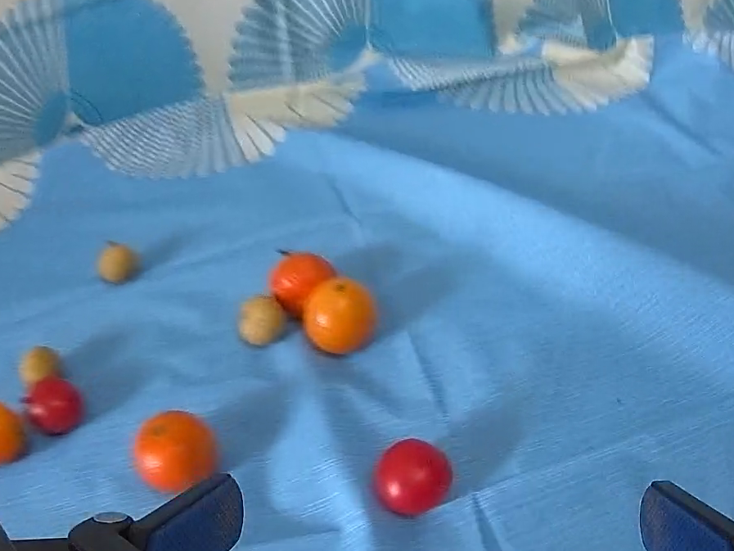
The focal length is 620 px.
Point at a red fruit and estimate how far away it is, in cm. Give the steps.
Position in the image: (413, 476)
Edge pixels: (375, 466), (449, 491)
Size in pixels = √((449 − 375)² + (491 − 466)²) = 78 px
Physical size ≈ 3.1 cm
Depth = focal length × physical size / size in pixels = 620 × 3.1 / 78 = 24.6 cm
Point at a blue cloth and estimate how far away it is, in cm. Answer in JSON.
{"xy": [614, 322], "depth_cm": 31.7}
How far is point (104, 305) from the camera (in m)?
0.343
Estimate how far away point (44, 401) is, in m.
0.268
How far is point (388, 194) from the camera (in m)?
0.402
